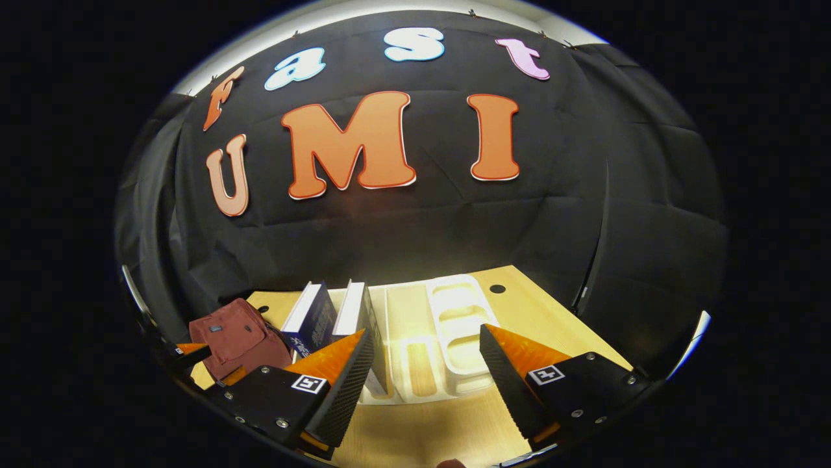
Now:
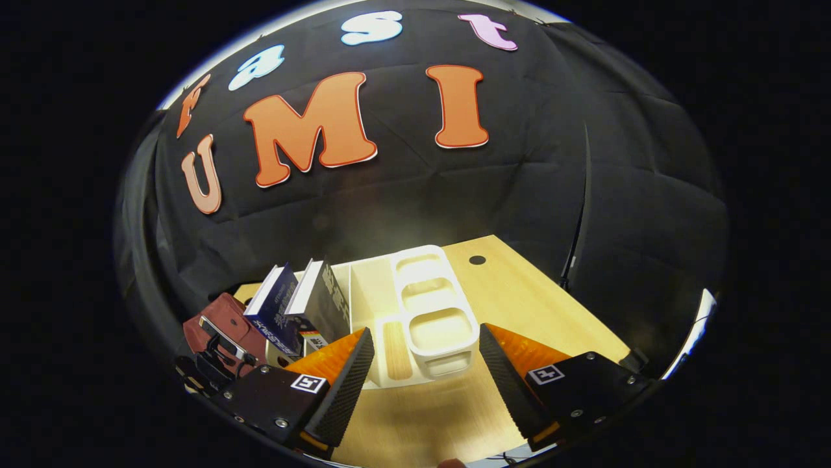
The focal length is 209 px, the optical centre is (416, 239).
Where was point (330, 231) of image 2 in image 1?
[360, 251]
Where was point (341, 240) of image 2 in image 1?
[370, 261]
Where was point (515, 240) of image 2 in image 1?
[533, 271]
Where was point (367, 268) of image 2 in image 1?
[403, 291]
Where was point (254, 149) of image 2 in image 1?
[290, 158]
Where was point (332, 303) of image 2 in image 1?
[369, 323]
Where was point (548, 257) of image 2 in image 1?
[562, 287]
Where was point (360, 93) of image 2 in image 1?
[404, 116]
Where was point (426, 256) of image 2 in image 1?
[461, 284]
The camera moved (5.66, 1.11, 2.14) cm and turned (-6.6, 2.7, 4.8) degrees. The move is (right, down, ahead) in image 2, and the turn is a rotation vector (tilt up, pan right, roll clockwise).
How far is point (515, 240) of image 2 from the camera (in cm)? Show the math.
Same point in image 1: (533, 271)
Lens distortion: too large to triangulate
Depth ~ 77.1 cm
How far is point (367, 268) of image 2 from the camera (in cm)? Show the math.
Same point in image 1: (403, 291)
Lens distortion: small
Corrected for the turn = (403, 291) rotated by (6.6, -2.7, -4.8) degrees = (397, 267)
Shift in x = 397 - 367 = 30 px
Pixels from centre = 397 - 416 = -19 px
Depth = (focal length * move right - pixels from centre * move ahead) / shift = (209 * 5.66 - (-19) * 2.14) / 30 = (1182.94 - (-40.66)) / 30 = 1223.6 / 30 = 40.8 cm
